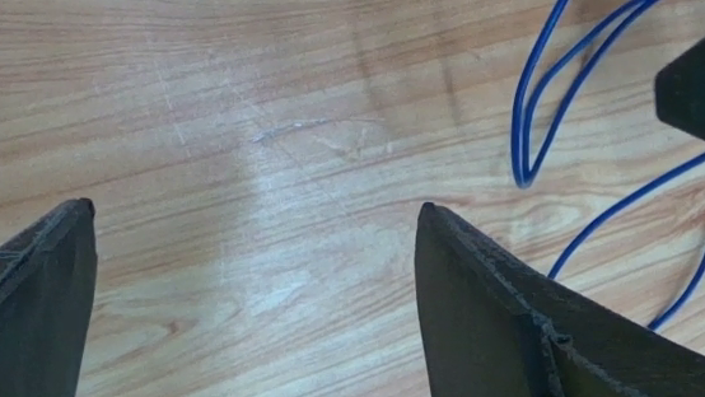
### distance from camera to the spot at (384, 148)? Reply in plain English.
The spot at (384, 148) has a depth from the camera of 210 mm.

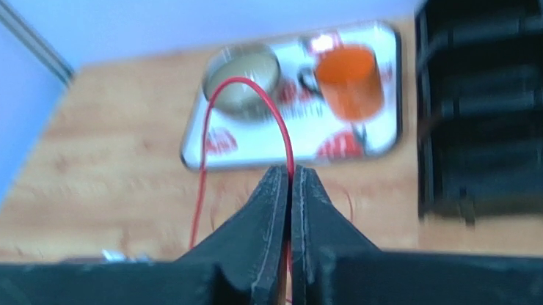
### distance from camera to the spot at (530, 84)? Reply in plain English.
The spot at (530, 84) has a depth from the camera of 633 mm.

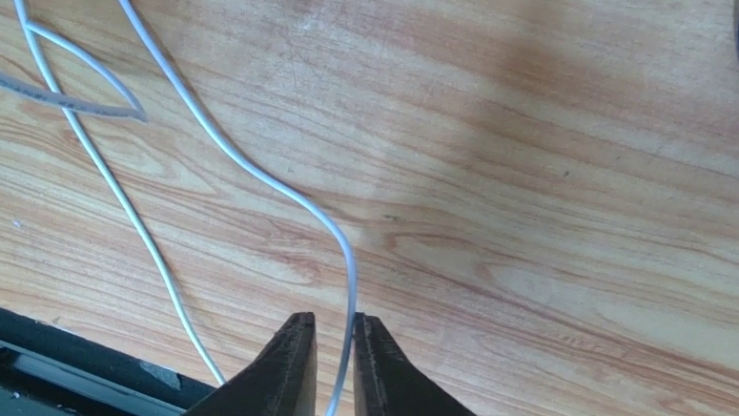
### distance from camera to the spot at (186, 264)? Reply in plain English.
The spot at (186, 264) has a depth from the camera of 178 mm.

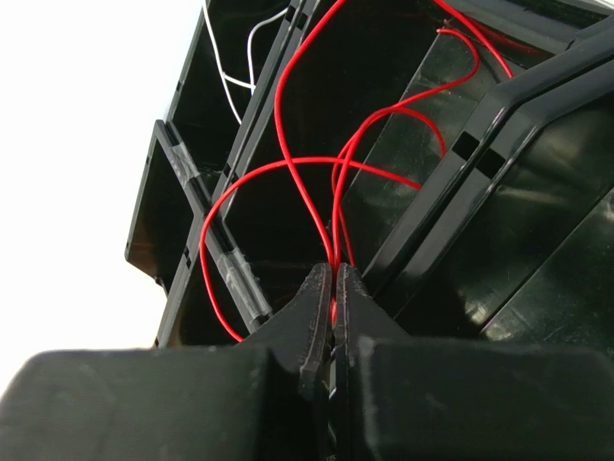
### distance from camera to the bin divider @ (242, 279)? Reply in plain English.
The bin divider @ (242, 279) has a depth from the camera of 213 mm.

